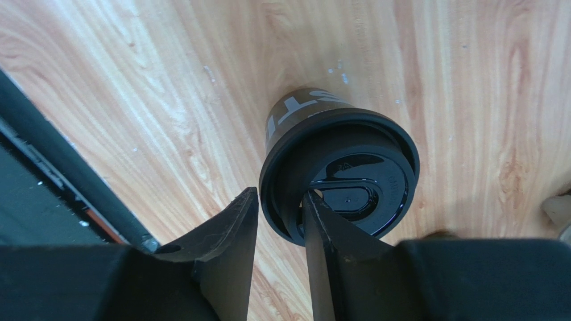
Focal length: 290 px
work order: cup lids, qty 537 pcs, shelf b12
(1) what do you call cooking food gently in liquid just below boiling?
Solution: simmering
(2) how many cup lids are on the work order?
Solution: 537 pcs
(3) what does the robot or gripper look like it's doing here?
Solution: gripping a lidded cup
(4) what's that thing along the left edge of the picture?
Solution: it's a dark, flat object with a straight edge, lying on the wood surface.
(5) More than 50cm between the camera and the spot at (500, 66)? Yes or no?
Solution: No
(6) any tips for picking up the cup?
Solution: keep it upright and grip gently
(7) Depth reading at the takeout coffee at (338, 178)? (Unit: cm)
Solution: 13.7
